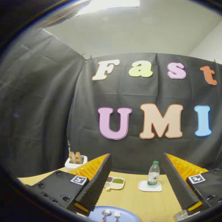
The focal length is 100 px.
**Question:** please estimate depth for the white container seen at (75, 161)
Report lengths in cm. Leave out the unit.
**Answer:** 49.5

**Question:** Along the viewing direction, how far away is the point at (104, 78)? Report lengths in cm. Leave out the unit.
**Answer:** 100.2

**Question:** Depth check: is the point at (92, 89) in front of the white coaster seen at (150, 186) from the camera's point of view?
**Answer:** no

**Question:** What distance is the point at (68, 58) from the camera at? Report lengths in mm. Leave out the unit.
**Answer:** 1052

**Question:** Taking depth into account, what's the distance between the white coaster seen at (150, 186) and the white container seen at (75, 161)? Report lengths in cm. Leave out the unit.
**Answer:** 45.3

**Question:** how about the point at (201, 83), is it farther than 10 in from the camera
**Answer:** yes

